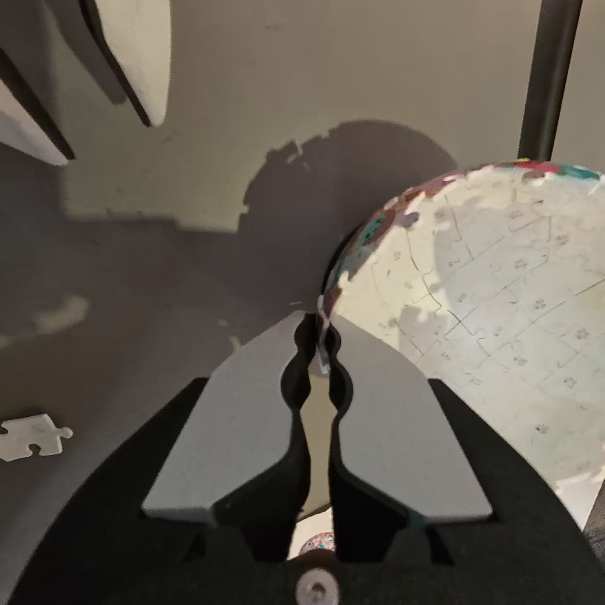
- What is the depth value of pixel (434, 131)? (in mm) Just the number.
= 177
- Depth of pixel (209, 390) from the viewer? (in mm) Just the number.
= 89
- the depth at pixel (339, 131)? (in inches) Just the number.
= 6.5
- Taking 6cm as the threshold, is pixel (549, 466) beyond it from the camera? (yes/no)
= Yes.
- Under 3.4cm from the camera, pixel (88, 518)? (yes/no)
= No.
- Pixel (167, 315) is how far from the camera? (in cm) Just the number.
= 17.1
